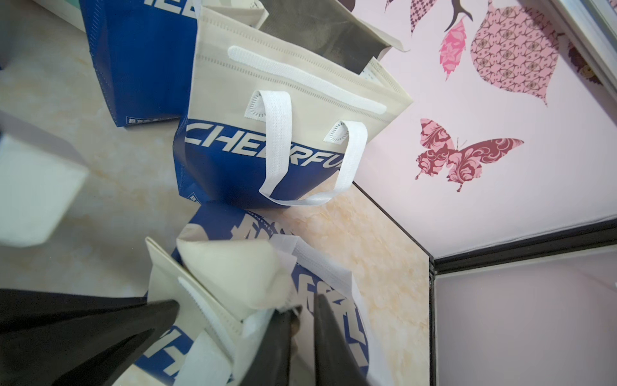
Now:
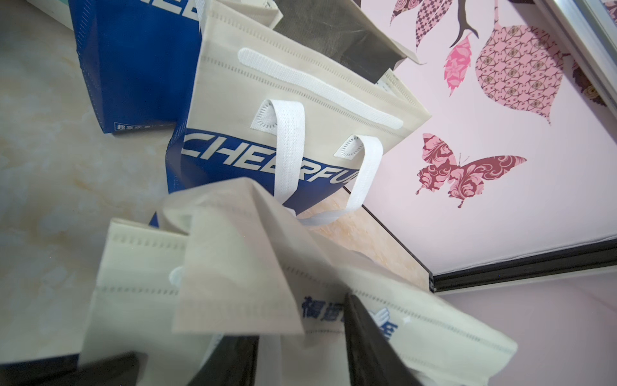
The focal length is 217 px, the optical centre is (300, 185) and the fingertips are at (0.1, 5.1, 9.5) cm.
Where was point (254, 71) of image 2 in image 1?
[243, 65]
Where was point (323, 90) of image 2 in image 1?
[307, 80]
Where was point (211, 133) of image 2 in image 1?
[210, 122]
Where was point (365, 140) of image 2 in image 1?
[350, 125]
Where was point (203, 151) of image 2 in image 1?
[203, 139]
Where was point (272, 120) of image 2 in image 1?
[263, 109]
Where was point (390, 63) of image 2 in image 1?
[375, 52]
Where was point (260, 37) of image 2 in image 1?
[246, 36]
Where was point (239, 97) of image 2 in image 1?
[232, 89]
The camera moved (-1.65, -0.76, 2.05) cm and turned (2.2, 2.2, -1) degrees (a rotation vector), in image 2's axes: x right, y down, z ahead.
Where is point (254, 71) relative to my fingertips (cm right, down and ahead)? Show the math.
In image 1: (243, 65)
Lens distortion: small
With the camera's turn undone = (243, 65) rotated by (-2.2, -2.2, 1) degrees = (237, 73)
Parallax in x = 237 − 254 = -17 px
Pixels from centre = 237 − 300 = -63 px
Depth = (focal length × move right − pixels from centre × move ahead) ÷ parallax = (217 × (-1.65) − (-63) × 2.05) ÷ (-17) = (-358.05 − (-129.15)) ÷ (-17) = -228.9 ÷ (-17) = 13.5 cm
Right of the camera ≈ -2.9 cm
Down from the camera ≈ -6.6 cm
From the fingertips = (right, down, depth) − fingertips = (-2.9, -6.6, 13.5) − (0.1, 5.1, 9.5) = (-3.0, -11.7, 4.0) cm
Between the fingers? no
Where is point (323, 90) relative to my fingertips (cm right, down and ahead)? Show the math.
In image 1: (307, 80)
Lens distortion: small
With the camera's turn undone = (307, 80) rotated by (-2.2, -2.2, 1) degrees = (300, 90)
Parallax in x = 300 − 323 = -23 px
Pixels from centre = 300 − 300 = 0 px
Depth = (focal length × move right − pixels from centre × move ahead) ÷ parallax = (217 × (-1.65) − 0 × 2.05) ÷ (-23) = (-358.05 − 0) ÷ (-23) = -358.05 ÷ (-23) = 15.6 cm
Right of the camera ≈ 1.6 cm
Down from the camera ≈ -6.4 cm
From the fingertips = (right, down, depth) − fingertips = (1.6, -6.4, 15.6) − (0.1, 5.1, 9.5) = (1.5, -11.5, 6.1) cm
Between the fingers? no
